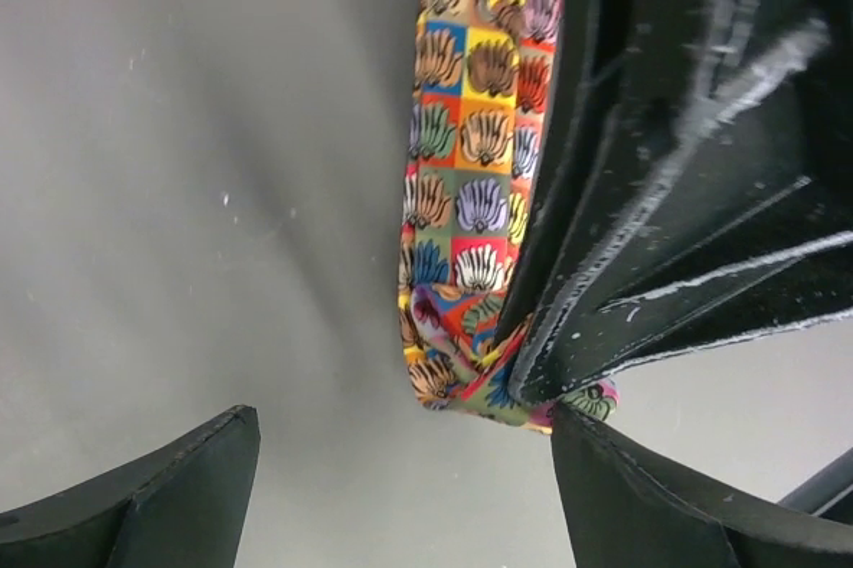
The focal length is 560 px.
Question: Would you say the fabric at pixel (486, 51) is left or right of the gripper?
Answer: Right.

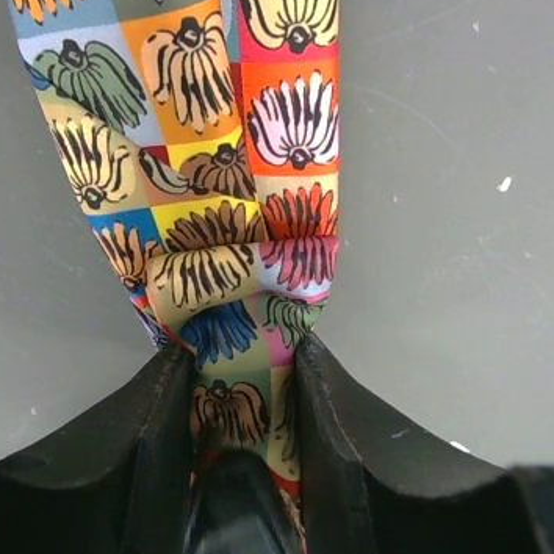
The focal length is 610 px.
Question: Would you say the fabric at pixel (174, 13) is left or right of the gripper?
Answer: Left.

